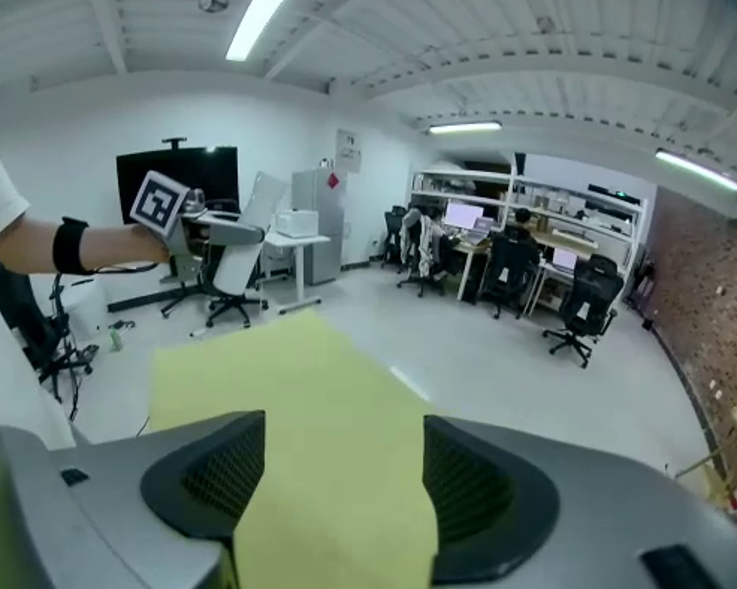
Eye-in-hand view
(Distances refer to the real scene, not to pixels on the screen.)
I want to know how far the spot at pixel 446,301 is from the spot at pixel 369,325.

Approximately 1.26 meters.

Does the spot at pixel 369,325 appear closer to the camera than the spot at pixel 476,126 in this picture?

Yes.

How far does the spot at pixel 446,301 lie from the point of view of this shot?

Approximately 2.92 meters.

How far do you reckon the spot at pixel 479,187 is from the spot at pixel 476,126?

Approximately 2.21 meters.

